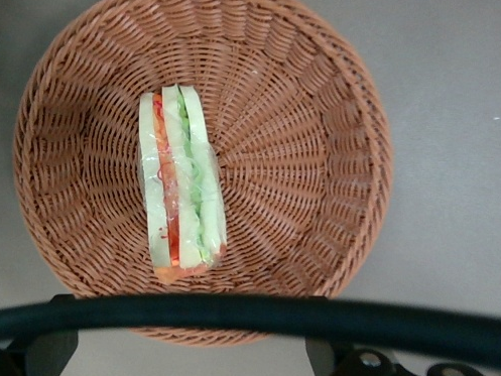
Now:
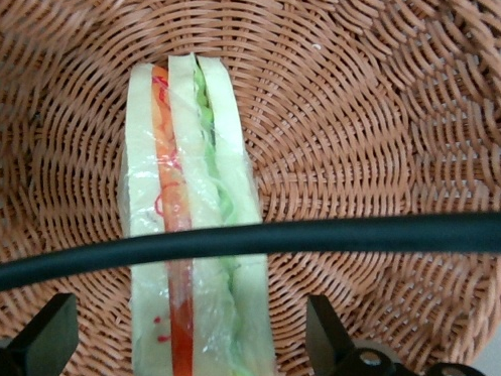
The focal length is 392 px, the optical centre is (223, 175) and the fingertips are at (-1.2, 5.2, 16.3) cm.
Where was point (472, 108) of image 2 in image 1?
[347, 104]
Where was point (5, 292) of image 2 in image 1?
[73, 239]
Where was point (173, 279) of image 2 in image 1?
[167, 207]
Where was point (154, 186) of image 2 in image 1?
[157, 165]
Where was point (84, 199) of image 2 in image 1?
[117, 179]
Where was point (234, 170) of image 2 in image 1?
[201, 152]
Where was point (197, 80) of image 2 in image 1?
[179, 101]
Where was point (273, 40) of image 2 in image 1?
[227, 71]
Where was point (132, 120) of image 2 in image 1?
[142, 128]
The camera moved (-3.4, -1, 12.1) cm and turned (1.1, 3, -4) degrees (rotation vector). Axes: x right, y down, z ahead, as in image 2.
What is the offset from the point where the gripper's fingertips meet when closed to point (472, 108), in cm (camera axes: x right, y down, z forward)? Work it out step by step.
Same point in image 1: (347, 104)
Lens distortion: small
Corrected for the turn = (347, 104) rotated by (-1.1, -3, 4) degrees = (329, 121)
Disparity in x = 329 - 472 = -143 px
Pixels from centre = 329 - 223 = 106 px
Depth = (focal length * move right - pixels from centre * move ahead) / disparity = (392 * (-3.4) - 106 * 12.1) / (-143) = (-1332.8 - 1282.6) / (-143) = -2615.4 / (-143) = 18.3 cm
Right of the camera = (x - centre x) * depth / focal length = (472 - 223) * 18.3 / 392 = 11.6 cm
Down from the camera = (y - centre y) * depth / focal length = (108 - 175) * 18.3 / 392 = -3.1 cm
From the fingertips = (right, down, depth) - fingertips = (11.6, -3.1, 18.3) - (-1.2, 5.2, 16.3) = (12.8, -8.3, 2.0) cm
Between the fingers? no
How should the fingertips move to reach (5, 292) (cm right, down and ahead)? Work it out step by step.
Same point in image 1: (73, 239)
Lens distortion: small
Corrected for the turn = (73, 239) rotated by (-1.1, -3, 4) degrees = (44, 237)
Disparity in y = 237 - 292 = -55 px
Pixels from centre = 237 - 175 = 62 px
Depth = (focal length * move down - pixels from centre * move ahead) / disparity = (392 * (-1) - 62 * 12.1) / (-55) = (-392 - 750.2) / (-55) = -1142.2 / (-55) = 20.8 cm
Right of the camera = (x - centre x) * depth / focal length = (5 - 223) * 20.8 / 392 = -11.6 cm
Down from the camera = (y - centre y) * depth / focal length = (292 - 175) * 20.8 / 392 = 6.2 cm
From the fingertips = (right, down, depth) - fingertips = (-11.6, 6.2, 20.8) - (-1.2, 5.2, 16.3) = (-10.4, 1.0, 4.5) cm
Between the fingers? no
